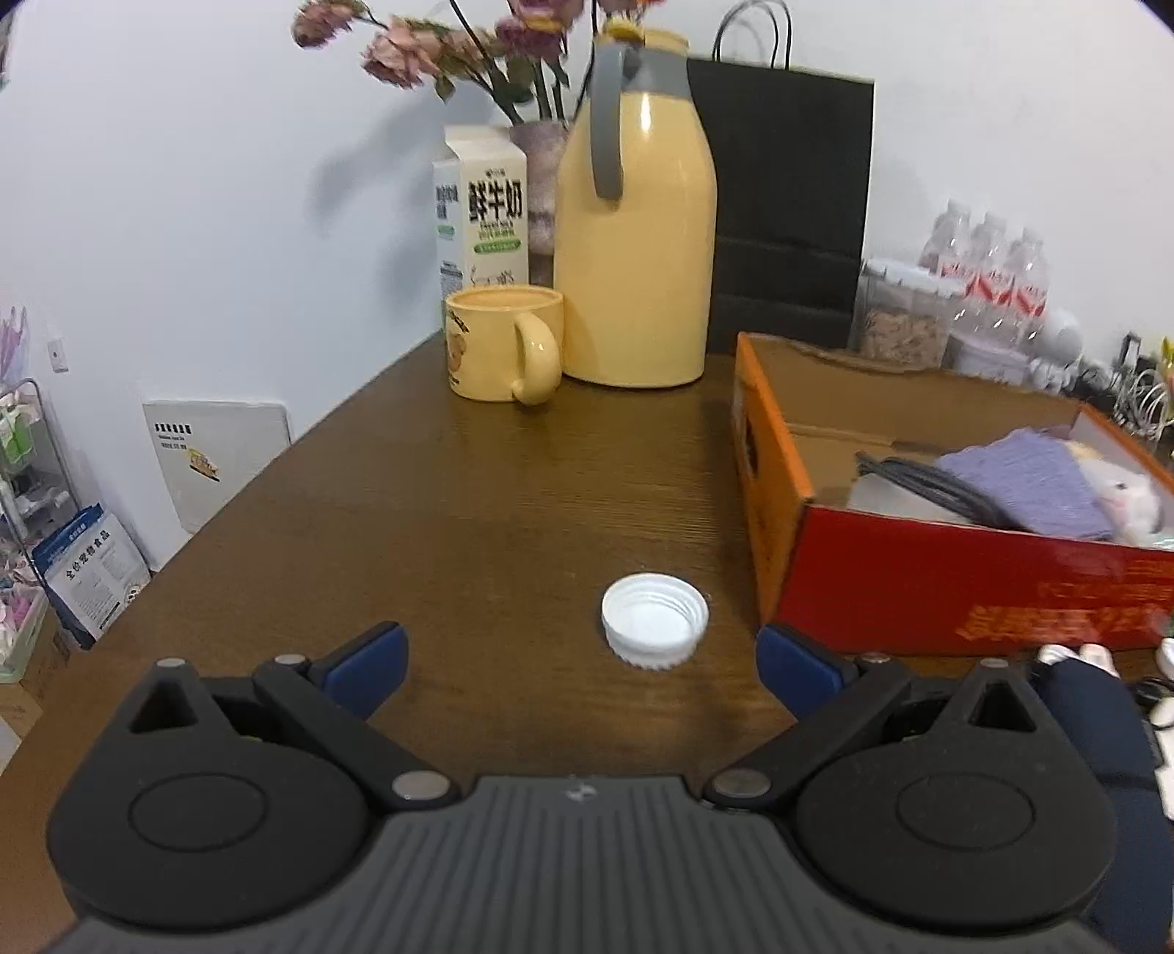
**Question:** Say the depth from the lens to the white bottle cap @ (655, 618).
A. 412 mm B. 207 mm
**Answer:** B

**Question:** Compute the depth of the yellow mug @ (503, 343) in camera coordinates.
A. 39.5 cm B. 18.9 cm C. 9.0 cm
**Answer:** A

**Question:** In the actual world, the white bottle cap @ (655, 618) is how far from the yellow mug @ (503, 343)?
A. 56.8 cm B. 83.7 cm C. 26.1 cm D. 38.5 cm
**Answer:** C

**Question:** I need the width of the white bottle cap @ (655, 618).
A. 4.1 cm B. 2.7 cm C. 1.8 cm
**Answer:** A

